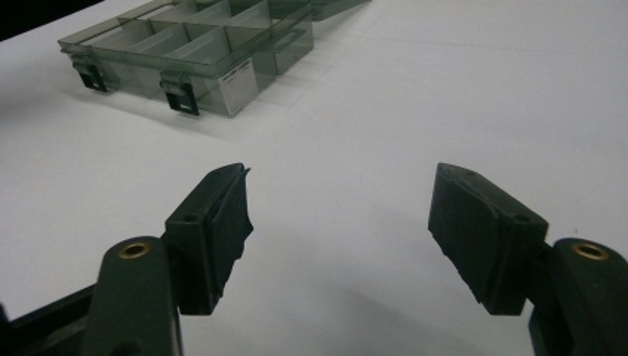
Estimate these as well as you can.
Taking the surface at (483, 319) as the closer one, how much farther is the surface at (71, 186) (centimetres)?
8.5 cm
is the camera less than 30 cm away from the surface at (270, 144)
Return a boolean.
true
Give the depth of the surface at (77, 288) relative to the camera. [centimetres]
14.8 cm
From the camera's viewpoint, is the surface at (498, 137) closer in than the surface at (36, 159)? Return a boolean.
true
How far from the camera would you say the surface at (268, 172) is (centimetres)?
18.9 cm
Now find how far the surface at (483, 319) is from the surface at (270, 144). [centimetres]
14.7 cm
